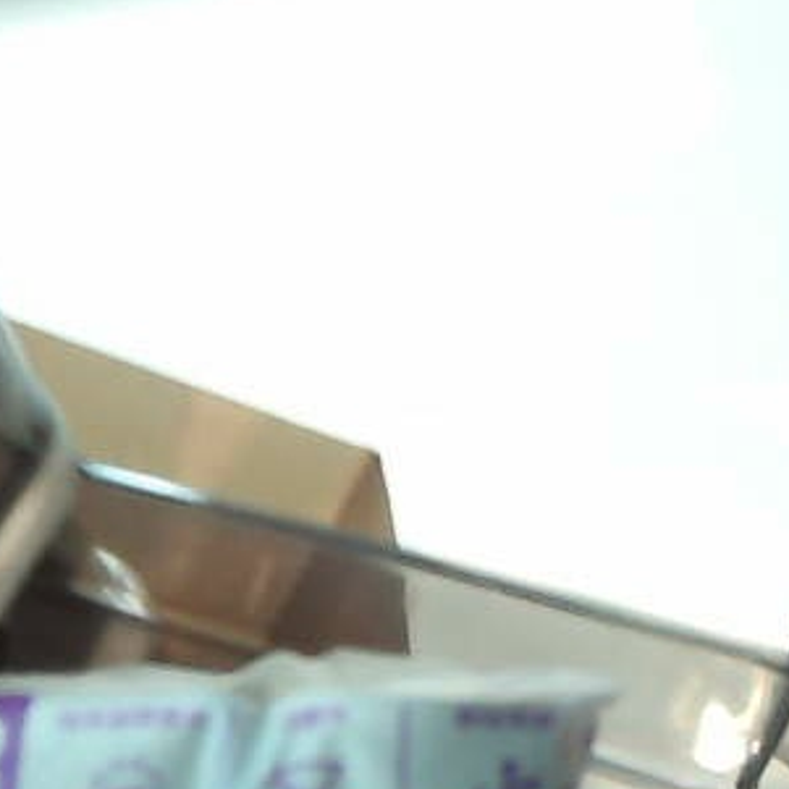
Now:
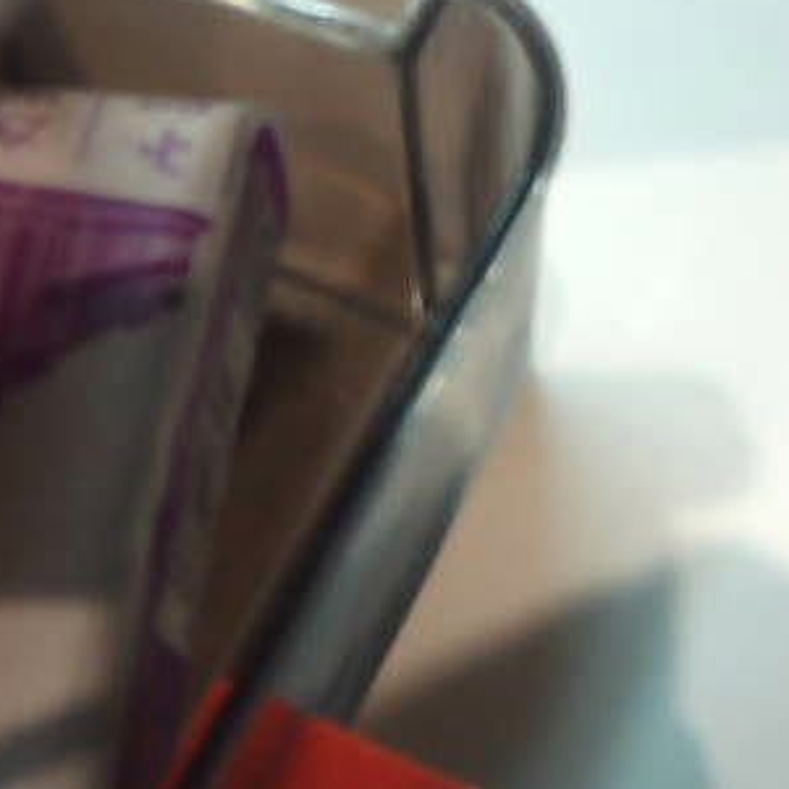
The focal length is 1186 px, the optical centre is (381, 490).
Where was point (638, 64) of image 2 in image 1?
[465, 404]
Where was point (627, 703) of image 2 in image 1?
out of view
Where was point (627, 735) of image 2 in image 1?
out of view
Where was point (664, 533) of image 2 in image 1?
out of view
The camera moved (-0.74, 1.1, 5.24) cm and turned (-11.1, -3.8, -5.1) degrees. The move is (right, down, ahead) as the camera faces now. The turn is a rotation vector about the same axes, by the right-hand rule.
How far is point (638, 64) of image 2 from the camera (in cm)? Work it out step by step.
In image 1: (465, 404)
Lens distortion: small
Corrected for the turn = (465, 404) rotated by (11.1, 3.8, 5.1) degrees = (567, 177)
Shift in y = 177 - 64 = 113 px
Pixels from centre = 177 - 490 = -313 px
Depth = (focal length · move down - pixels from centre · move ahead) / shift = (1186 · 1.1 - (-313) · 5.24) / 113 = (1304.6 - (-1640.12)) / 113 = 2944.72 / 113 = 26.1 cm
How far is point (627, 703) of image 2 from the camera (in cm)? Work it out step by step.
In image 1: out of view, so can't triangulate
Depth by eye ≈ 21.4 cm
